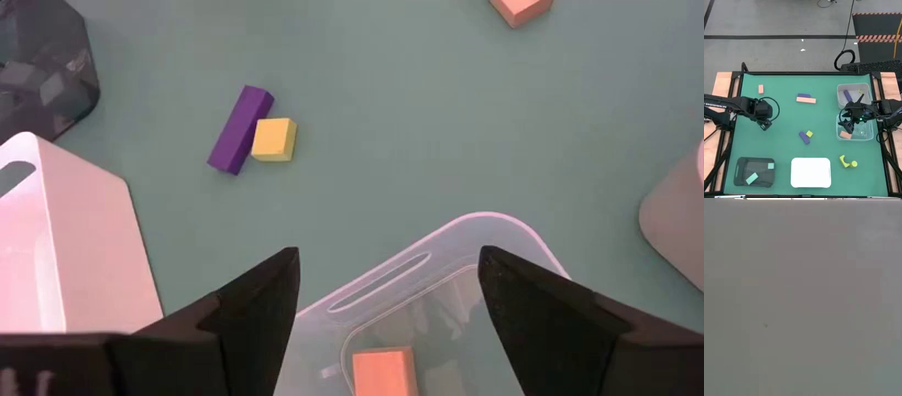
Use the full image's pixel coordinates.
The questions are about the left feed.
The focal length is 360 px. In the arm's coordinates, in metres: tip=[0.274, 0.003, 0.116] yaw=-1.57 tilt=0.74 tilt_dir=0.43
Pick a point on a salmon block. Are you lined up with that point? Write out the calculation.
Salmon block: at (384, 372)
Where the gripper would land if it went straight down: (442, 287)
Gap right in the picture: about -0.029 m
Gap up in the picture: about -0.046 m
Picture right, in the arm's axes = (cos(yaw), sin(yaw)) = (cos(-1.57), sin(-1.57)) = (0.001, -1.000)
Picture up, in the arm's axes = (-sin(yaw), cos(yaw)) = (1.000, 0.001)
Move = gap right * picture right + gap up * picture up = -0.029 * (0.001, -1.000) + (-0.046) * (1.000, 0.001) = (-0.046, 0.029) m
New position = tip + move = (0.274, 0.003) + (-0.046, 0.029) = (0.228, 0.032) m
Length of the move = sqrt((-0.046)^2 + 0.029^2) = 0.054 m
Lined up (within 0.02 m)? 0.054 >= 0.02, so no
